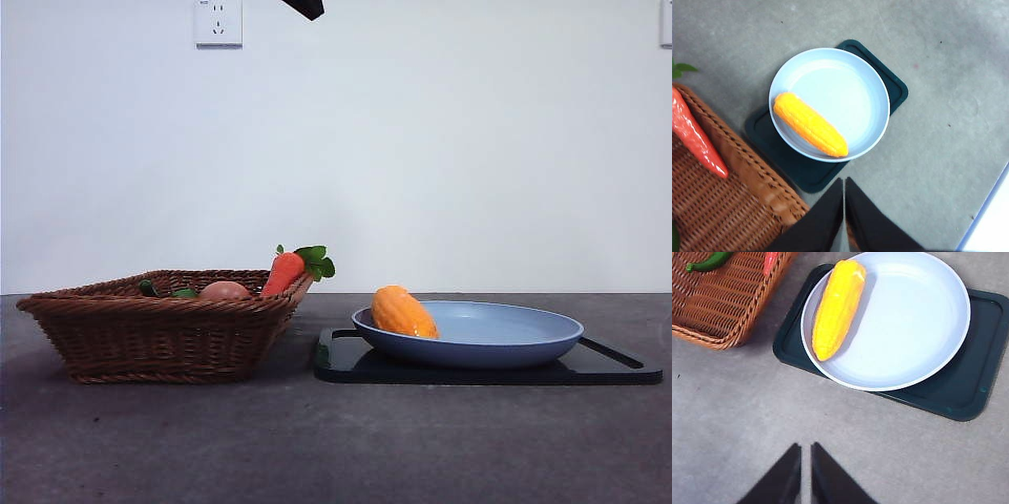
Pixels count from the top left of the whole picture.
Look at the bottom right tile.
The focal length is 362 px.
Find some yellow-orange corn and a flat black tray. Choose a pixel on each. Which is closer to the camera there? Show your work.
Yellow-orange corn: pixel (838, 307), depth ~ 43.6 cm
Flat black tray: pixel (975, 392), depth ~ 38.8 cm
Comparison: 38.8 < 43.6
Closer: flat black tray
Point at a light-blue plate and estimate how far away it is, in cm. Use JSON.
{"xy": [911, 327], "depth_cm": 44.1}
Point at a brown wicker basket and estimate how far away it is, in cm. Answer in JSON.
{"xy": [713, 287], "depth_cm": 56.3}
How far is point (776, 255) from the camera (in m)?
0.504
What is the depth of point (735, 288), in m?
0.548
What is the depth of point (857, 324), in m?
0.465
